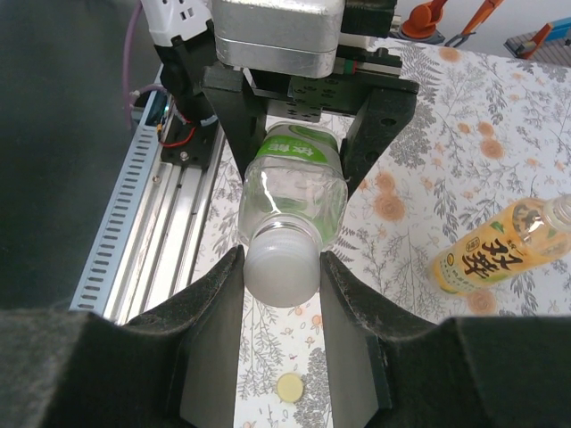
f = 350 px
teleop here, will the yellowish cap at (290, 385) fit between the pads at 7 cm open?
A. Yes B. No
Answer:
A
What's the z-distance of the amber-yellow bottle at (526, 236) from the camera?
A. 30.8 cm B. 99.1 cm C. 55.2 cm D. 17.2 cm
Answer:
A
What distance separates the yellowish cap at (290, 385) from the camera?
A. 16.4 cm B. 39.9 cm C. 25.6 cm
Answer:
B
